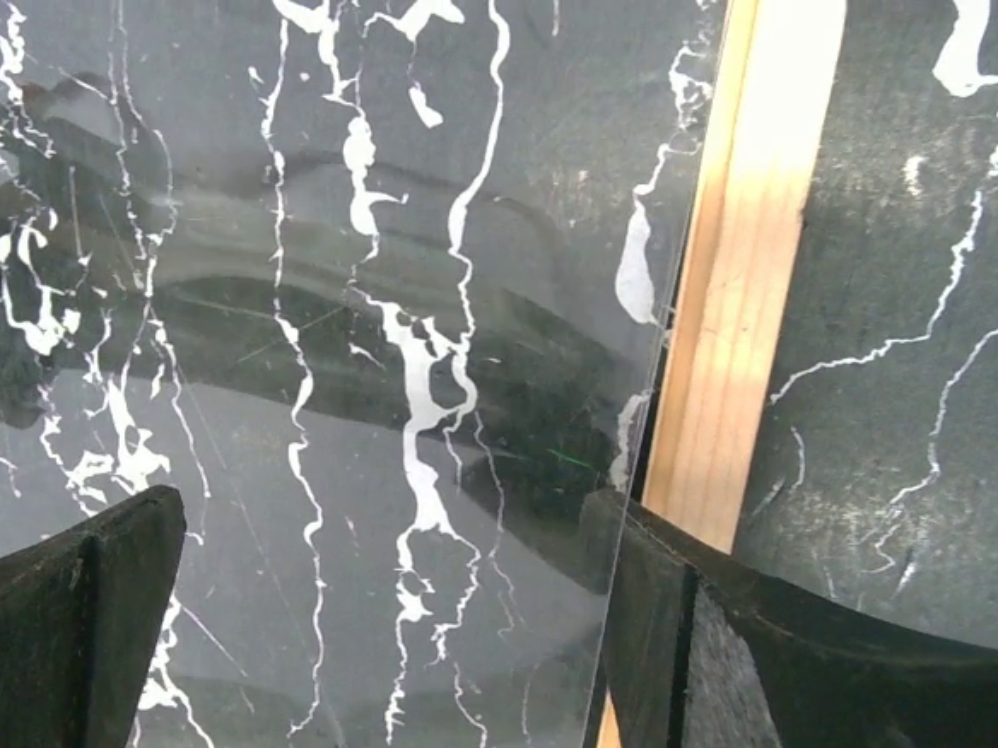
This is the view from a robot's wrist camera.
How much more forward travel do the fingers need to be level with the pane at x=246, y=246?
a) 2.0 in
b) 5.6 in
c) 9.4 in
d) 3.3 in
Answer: d
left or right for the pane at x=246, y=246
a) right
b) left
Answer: b
